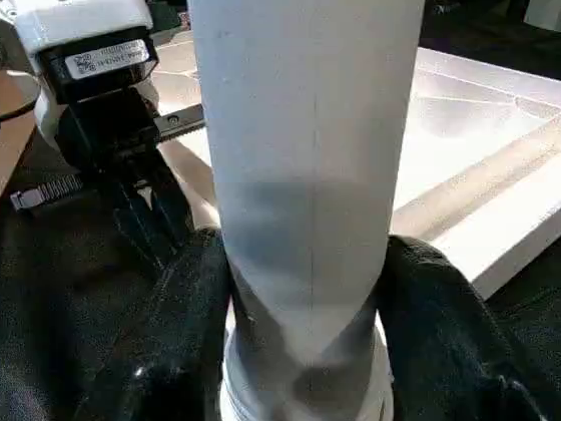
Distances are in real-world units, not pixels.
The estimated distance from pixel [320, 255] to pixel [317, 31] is 33 mm.
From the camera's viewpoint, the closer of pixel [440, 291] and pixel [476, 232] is pixel [440, 291].
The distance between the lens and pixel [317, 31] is 47 mm.
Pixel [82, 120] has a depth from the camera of 191 mm.
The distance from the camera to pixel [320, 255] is 63 mm.
